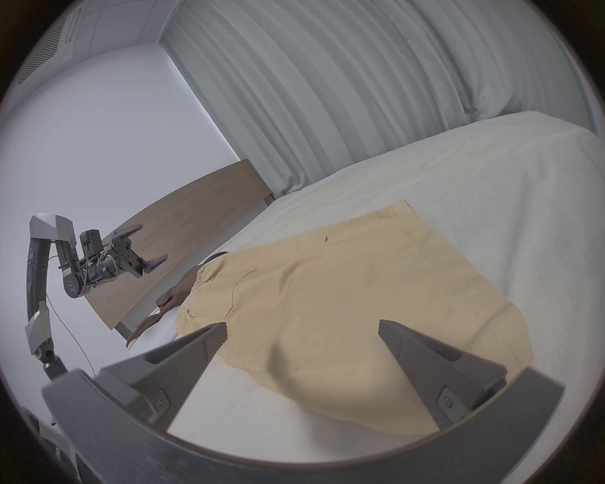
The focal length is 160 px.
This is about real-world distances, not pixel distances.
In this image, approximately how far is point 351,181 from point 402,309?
1.921 feet

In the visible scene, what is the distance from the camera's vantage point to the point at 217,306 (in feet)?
0.794

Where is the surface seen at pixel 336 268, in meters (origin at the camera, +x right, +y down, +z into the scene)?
(0.038, 0.028, 0.176)

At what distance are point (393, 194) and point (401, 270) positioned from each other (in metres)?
0.235

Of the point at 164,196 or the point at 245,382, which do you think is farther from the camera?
the point at 164,196

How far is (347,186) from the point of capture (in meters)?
0.575

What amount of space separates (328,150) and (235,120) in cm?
81.3

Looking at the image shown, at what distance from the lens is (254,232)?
76.6 centimetres

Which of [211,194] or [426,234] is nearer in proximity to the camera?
[426,234]

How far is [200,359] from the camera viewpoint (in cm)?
6.0

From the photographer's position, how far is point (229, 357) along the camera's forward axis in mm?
148

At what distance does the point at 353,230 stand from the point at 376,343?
0.174 m

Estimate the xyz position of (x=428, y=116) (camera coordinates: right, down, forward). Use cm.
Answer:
(69.4, -69.2, 60.5)

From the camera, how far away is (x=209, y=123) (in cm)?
114.0

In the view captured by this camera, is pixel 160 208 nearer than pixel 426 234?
No

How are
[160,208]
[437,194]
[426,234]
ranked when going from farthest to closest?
[160,208] > [437,194] > [426,234]

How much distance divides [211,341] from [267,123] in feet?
4.526

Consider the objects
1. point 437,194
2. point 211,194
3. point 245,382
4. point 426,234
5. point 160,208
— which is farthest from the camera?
point 211,194

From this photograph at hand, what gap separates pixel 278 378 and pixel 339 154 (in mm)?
1155

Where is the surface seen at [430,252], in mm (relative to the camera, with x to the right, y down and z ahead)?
(122, 9, 130)

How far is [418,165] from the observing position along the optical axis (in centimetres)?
36.1

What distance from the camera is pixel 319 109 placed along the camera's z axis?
2.781 feet

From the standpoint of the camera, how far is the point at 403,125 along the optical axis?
69.9 cm
